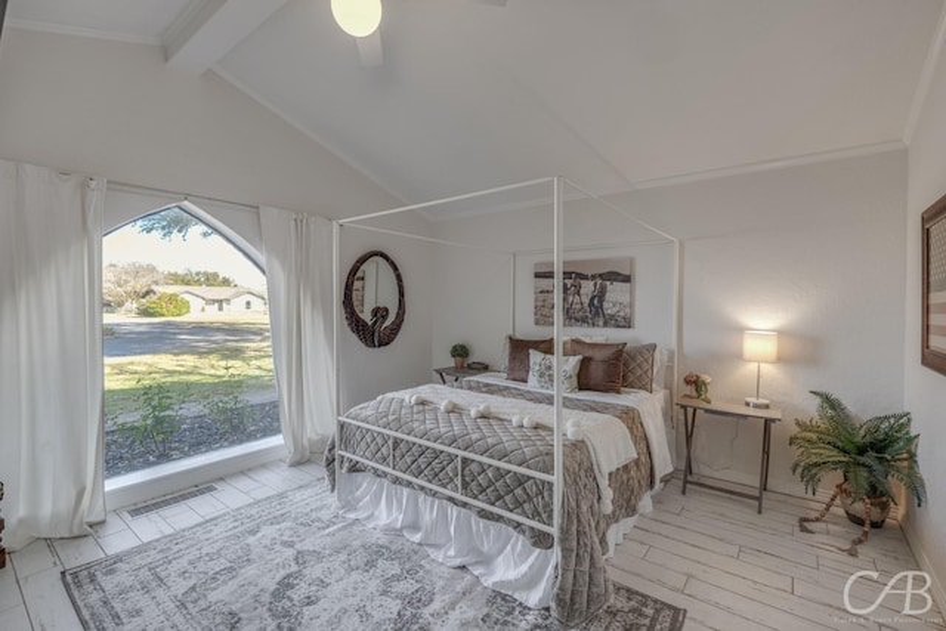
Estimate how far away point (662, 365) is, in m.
3.45
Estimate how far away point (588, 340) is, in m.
3.67
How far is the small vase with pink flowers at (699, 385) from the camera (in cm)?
322.3
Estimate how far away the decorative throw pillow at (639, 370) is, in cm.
336.3
